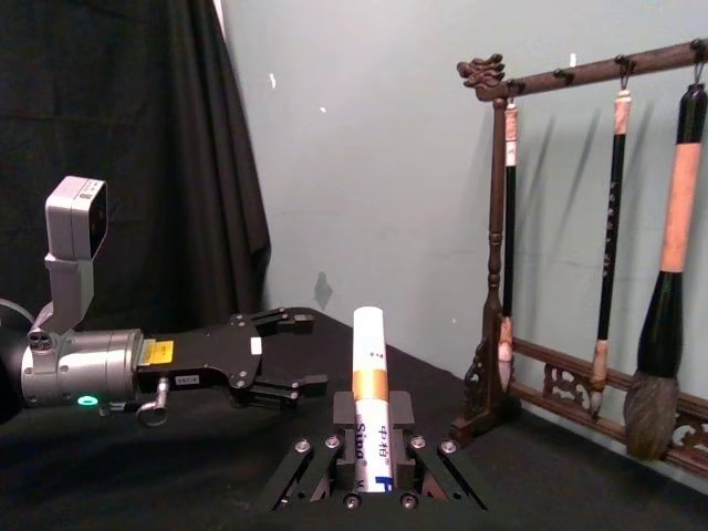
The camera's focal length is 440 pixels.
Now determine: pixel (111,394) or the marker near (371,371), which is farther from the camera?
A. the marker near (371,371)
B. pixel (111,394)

B.

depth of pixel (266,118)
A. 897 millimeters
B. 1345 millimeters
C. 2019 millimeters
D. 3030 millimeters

A.

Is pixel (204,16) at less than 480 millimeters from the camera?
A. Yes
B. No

B.

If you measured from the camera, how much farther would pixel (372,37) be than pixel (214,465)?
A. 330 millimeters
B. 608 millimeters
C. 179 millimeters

C.

